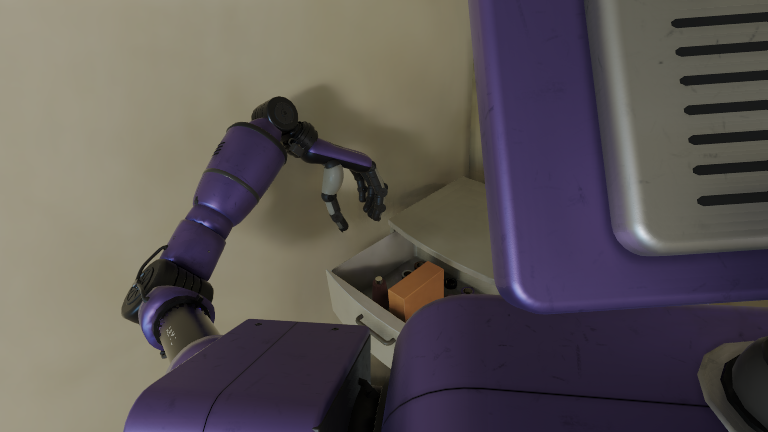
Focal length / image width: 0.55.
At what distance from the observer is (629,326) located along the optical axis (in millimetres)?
312

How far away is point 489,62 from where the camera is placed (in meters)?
0.25

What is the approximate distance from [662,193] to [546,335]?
0.447ft

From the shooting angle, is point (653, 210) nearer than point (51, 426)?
Yes

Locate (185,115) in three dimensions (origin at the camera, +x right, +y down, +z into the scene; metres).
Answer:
(-0.479, -0.242, 1.044)

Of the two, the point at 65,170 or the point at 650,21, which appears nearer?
the point at 650,21

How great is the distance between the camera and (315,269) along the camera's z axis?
1.49m

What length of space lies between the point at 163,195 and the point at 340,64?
0.59 m

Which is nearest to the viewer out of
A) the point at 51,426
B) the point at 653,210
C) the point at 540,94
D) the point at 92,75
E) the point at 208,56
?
the point at 653,210

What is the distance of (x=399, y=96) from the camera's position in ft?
4.63

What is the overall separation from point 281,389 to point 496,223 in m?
0.18

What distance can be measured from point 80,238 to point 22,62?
0.39m

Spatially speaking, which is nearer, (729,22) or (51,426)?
(729,22)

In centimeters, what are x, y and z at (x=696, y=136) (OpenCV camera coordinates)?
(15.8, -4.0, 21.9)

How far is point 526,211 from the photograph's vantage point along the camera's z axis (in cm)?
24.1

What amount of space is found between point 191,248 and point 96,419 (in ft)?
2.62

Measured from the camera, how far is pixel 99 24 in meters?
0.88

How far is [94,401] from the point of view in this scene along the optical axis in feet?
3.91

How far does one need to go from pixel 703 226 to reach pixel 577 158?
0.07 meters

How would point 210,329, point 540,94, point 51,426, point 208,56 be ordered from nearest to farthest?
point 540,94 → point 210,329 → point 208,56 → point 51,426

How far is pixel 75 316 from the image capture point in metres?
1.07

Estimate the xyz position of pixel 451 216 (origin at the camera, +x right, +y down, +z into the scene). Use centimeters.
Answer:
(22.1, 0.2, 141.5)

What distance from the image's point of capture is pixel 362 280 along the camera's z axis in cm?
139.5
